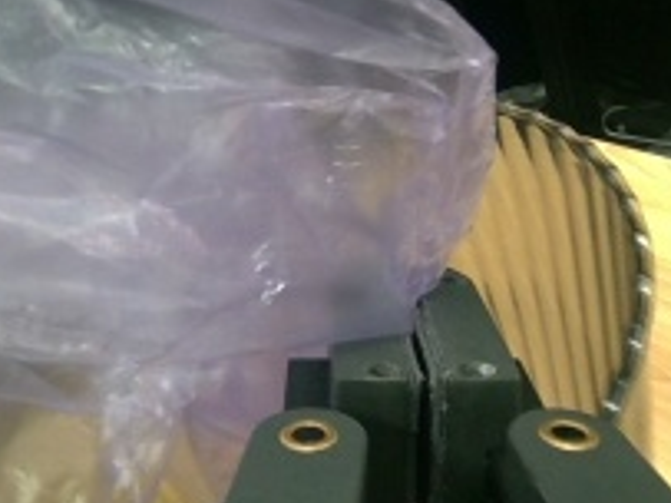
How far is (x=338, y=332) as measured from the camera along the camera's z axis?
0.336 feet

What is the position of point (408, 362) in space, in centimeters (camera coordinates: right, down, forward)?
(0.9, 1.4, 8.8)

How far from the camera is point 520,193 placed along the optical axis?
22.3 cm

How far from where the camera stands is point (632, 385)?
10.1 centimetres

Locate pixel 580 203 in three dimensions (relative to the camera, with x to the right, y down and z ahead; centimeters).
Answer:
(6.6, -1.3, 19.3)

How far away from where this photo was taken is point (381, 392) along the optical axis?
82 mm

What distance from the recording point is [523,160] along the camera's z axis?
214 mm

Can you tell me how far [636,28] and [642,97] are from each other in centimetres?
17.9

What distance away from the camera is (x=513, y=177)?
0.22 metres

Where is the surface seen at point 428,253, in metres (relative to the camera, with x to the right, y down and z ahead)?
(0.013, 0.000, 0.104)

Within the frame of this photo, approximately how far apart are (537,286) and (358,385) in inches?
6.36

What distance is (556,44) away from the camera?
164.2cm

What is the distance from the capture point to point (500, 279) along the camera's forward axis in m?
0.25

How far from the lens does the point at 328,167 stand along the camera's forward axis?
0.10m
